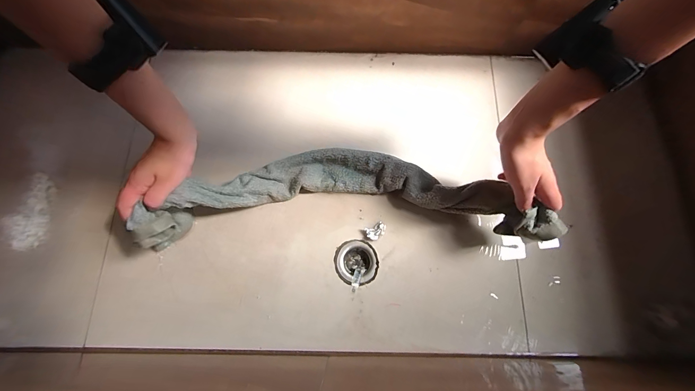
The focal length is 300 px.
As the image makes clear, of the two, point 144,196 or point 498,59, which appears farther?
point 498,59

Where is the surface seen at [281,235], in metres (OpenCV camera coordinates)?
(-0.098, 0.059, 0.440)

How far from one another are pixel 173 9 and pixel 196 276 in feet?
1.324

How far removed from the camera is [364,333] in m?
0.402

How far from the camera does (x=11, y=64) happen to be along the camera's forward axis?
1.742ft

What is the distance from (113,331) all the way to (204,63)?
0.438 m

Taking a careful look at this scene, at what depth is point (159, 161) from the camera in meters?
0.332

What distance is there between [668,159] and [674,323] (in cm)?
23.6

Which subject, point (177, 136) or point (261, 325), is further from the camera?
point (261, 325)

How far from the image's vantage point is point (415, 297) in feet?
1.362

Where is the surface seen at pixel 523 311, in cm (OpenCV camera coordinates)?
(24.4, 16.1, 41.0)

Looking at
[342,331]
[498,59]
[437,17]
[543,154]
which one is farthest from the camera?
[498,59]

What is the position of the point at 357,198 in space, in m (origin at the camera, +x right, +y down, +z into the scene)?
(0.016, 0.005, 0.456)

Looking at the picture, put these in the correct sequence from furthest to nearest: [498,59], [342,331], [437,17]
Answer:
[498,59]
[437,17]
[342,331]

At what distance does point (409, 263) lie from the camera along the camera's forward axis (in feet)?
1.409

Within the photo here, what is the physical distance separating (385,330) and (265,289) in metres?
0.176

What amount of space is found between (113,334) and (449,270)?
0.475m

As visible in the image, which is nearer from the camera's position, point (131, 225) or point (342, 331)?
point (131, 225)

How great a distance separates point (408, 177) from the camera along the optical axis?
16.31 inches

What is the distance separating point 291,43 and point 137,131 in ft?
0.958

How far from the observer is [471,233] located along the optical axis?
1.443ft

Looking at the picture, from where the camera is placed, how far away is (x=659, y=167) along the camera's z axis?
454 millimetres

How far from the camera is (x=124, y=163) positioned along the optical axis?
471 mm
